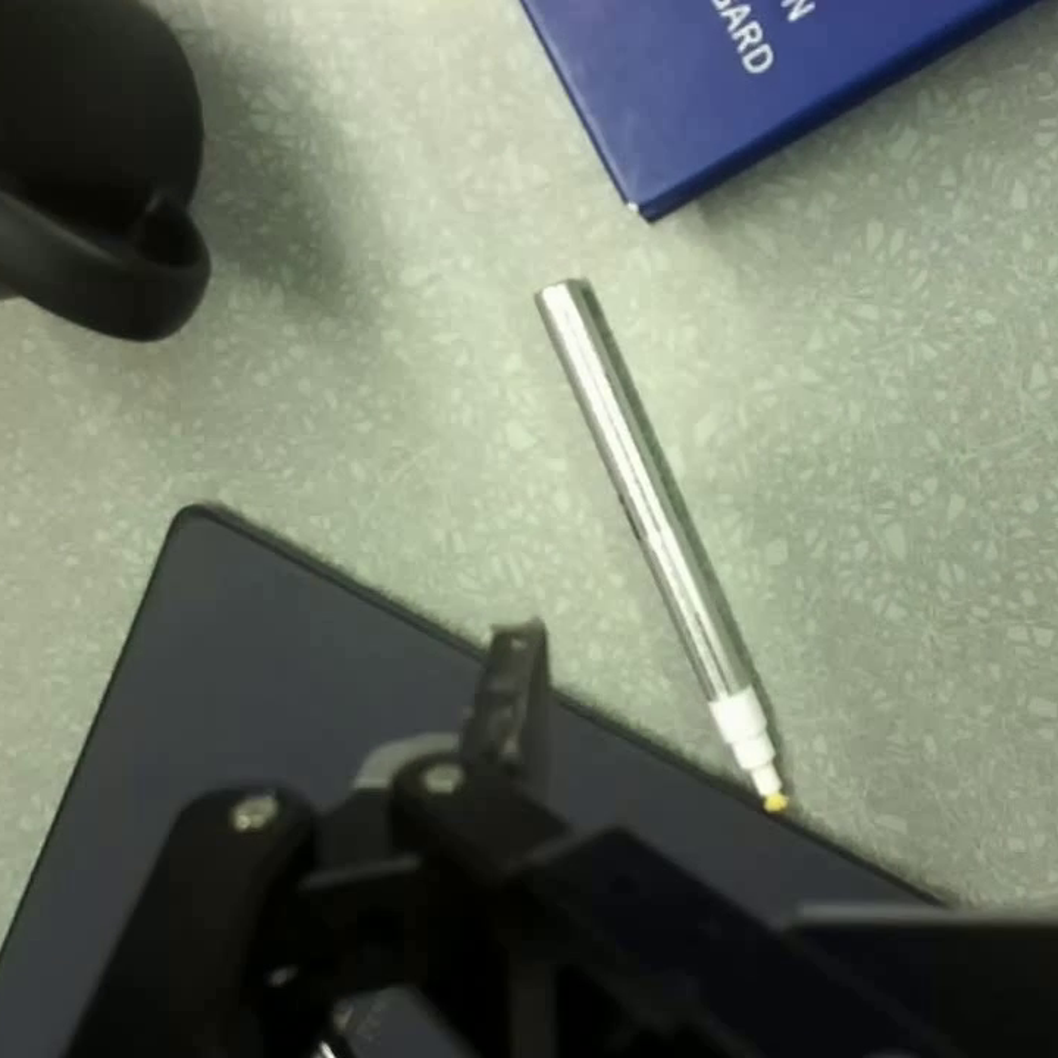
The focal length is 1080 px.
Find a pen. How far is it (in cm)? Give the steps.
Position in the image: (566, 303)
Edge pixels: (558, 284), (783, 809)
Apparent size = sqrt((783 - 558)^2 + (809 - 284)^2) = 571 px
Actual size ≈ 12.9 cm
Depth = focal length * actual size / apparent size = 1080 * 12.9 / 571 = 24.4 cm
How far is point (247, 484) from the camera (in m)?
0.272
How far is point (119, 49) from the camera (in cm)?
22.0
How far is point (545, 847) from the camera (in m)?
0.098
